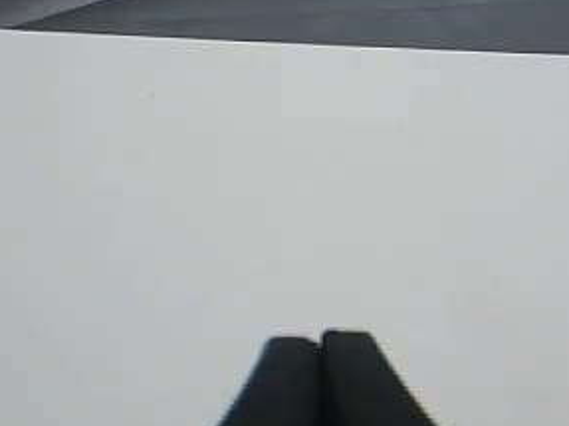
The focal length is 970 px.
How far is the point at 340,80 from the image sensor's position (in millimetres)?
585

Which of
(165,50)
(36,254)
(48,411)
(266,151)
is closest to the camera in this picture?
(48,411)

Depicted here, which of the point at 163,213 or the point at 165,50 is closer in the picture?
the point at 163,213

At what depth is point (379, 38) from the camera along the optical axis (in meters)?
1.144

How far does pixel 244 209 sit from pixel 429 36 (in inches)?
28.60

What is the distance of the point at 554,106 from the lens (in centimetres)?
56.4

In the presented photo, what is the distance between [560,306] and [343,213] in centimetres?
11.1

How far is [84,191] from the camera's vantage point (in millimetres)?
477

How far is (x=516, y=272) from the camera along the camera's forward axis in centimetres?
43.1

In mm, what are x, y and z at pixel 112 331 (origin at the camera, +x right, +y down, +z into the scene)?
(-69, 47, 393)

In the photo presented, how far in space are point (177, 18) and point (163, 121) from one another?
64.5 centimetres

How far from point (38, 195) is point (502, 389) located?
0.238m

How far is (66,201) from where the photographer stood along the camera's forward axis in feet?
1.541

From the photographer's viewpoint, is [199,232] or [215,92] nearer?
[199,232]

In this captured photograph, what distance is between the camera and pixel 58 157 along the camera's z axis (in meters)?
0.501

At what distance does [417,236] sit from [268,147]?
105 mm

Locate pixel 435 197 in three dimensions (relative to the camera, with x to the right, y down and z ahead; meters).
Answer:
(0.075, -0.008, 0.481)

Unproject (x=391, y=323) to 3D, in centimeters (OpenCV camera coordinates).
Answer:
(4.4, 4.5, 40.0)

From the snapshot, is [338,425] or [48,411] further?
[48,411]

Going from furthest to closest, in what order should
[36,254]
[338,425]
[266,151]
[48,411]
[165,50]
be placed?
[165,50], [266,151], [36,254], [48,411], [338,425]

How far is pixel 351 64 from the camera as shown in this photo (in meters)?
0.603

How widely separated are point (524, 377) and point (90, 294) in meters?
0.180

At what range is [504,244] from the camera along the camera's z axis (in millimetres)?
448
